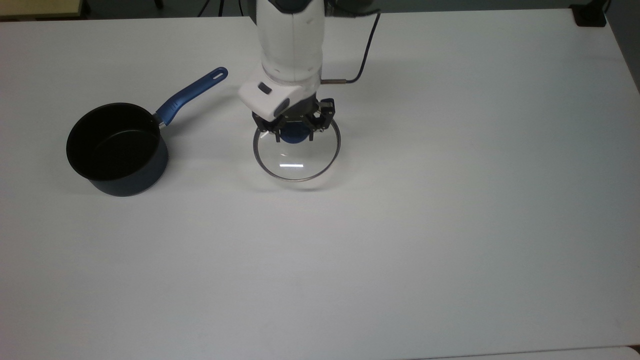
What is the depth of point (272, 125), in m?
0.785
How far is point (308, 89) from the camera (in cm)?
63.8
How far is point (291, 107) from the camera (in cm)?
68.0
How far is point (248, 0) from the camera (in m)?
0.579
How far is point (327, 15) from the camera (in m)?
0.629
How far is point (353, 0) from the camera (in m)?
0.596
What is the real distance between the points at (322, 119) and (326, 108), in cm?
4.5
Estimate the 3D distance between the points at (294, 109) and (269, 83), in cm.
7.5
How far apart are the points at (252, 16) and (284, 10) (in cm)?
10.4
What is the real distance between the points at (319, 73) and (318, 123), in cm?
16.2
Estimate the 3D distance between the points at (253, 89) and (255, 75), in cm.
2.0
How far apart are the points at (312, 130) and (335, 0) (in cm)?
25.1
